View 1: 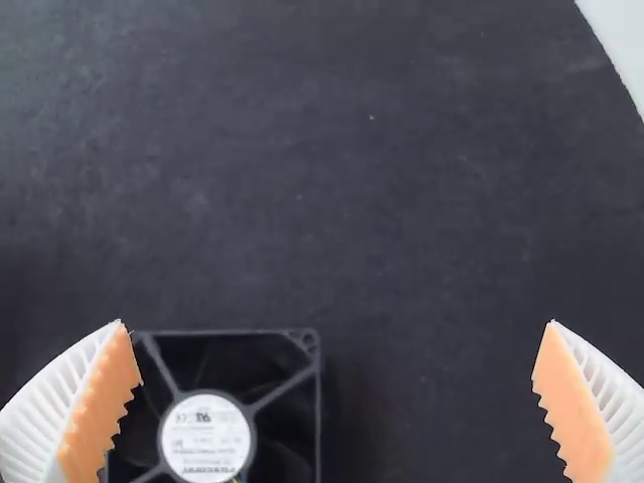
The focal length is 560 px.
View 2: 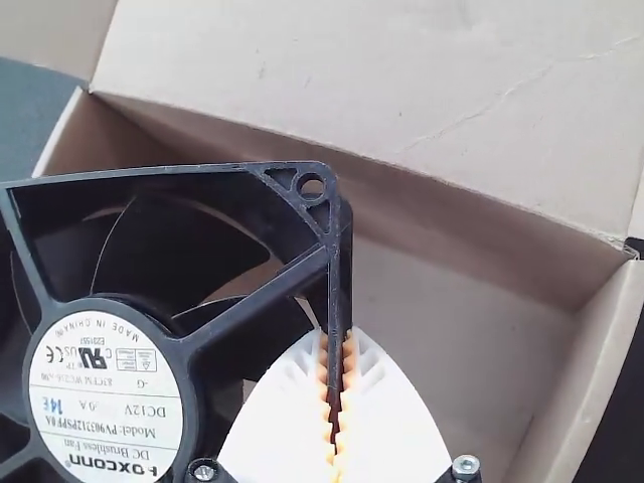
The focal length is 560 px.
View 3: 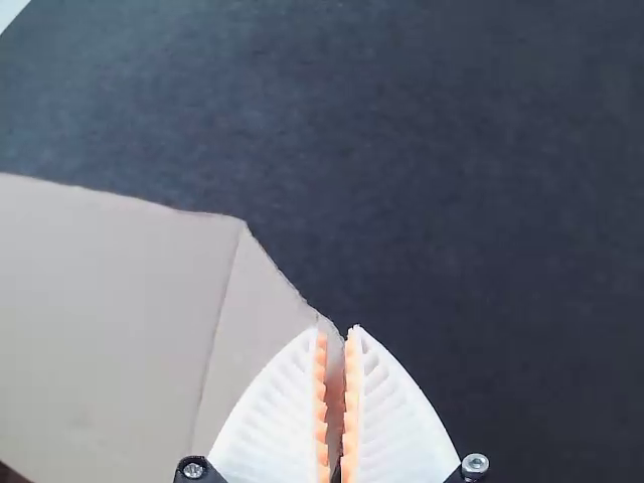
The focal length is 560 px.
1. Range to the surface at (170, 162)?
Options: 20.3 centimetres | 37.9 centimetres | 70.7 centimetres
37.9 centimetres
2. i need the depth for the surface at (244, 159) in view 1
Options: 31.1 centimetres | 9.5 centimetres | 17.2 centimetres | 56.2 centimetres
31.1 centimetres
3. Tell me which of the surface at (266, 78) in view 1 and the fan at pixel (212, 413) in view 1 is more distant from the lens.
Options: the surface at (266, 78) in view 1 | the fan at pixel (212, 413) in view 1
the surface at (266, 78) in view 1
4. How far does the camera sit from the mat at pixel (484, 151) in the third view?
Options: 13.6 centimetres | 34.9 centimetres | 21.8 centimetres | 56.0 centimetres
34.9 centimetres
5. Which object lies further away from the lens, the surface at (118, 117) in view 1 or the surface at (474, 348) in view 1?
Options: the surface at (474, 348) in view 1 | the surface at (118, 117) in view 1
the surface at (118, 117) in view 1
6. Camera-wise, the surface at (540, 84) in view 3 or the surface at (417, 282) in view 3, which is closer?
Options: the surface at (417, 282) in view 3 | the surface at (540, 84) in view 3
the surface at (417, 282) in view 3
